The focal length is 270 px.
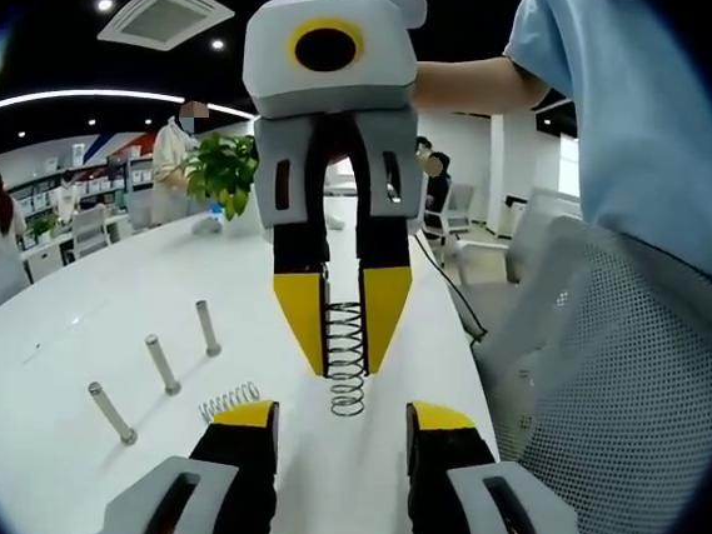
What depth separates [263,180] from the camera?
0.113 meters

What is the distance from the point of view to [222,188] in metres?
0.622

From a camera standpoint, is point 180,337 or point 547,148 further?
point 547,148

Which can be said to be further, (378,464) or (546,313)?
(546,313)

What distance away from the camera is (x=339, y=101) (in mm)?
108

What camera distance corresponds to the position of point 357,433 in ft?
0.528

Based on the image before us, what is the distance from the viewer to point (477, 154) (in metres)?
4.454

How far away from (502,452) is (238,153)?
79.7 cm

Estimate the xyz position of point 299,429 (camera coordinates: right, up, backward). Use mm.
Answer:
(-40, -116, -161)

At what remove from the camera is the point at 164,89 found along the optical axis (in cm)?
287.4

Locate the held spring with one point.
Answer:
(344, 360)

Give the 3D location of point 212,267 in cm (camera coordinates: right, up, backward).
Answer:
(-29.0, 0.3, -47.9)

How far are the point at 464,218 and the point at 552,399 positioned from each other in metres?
2.661

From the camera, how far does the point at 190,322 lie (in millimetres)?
287

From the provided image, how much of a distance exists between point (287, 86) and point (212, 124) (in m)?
6.402

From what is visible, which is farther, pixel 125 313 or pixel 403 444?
pixel 125 313

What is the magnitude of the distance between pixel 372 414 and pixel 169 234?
99.3 cm

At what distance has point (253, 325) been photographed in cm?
28.9
